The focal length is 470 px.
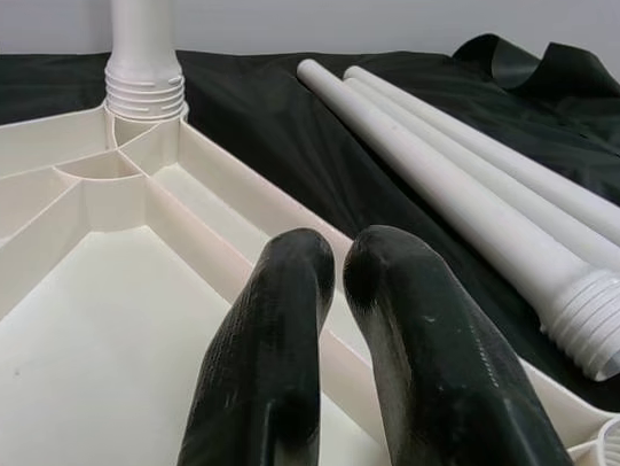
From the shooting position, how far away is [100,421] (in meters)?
0.18

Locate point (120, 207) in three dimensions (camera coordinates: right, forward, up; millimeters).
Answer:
(-111, 267, 15)

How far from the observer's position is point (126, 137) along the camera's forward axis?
1.039 ft

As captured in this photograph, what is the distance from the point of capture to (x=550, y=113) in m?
0.61

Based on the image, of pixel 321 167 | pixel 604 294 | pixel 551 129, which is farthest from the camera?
pixel 551 129

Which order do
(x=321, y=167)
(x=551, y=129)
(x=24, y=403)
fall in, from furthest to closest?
(x=551, y=129)
(x=321, y=167)
(x=24, y=403)

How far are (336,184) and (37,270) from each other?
218 mm

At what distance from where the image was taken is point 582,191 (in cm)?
32.6

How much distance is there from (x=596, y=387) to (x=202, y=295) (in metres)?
0.22

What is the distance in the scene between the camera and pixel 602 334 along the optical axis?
0.782ft

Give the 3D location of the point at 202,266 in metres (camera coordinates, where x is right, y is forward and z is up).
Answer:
(-0.059, 0.253, -0.019)

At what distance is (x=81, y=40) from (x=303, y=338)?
0.52 meters

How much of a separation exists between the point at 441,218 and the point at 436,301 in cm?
29.0

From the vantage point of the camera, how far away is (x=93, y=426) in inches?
7.17

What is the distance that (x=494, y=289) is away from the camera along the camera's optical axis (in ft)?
0.99

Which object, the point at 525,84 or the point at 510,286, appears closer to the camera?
the point at 510,286

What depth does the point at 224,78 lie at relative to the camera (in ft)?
1.55

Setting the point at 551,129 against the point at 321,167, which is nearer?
the point at 321,167

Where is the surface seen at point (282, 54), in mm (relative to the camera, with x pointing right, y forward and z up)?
(-34, 565, 220)

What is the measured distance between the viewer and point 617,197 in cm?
43.9

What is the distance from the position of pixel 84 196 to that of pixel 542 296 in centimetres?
27.0

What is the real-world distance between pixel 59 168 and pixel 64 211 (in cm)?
2.9

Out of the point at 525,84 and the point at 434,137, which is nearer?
the point at 434,137
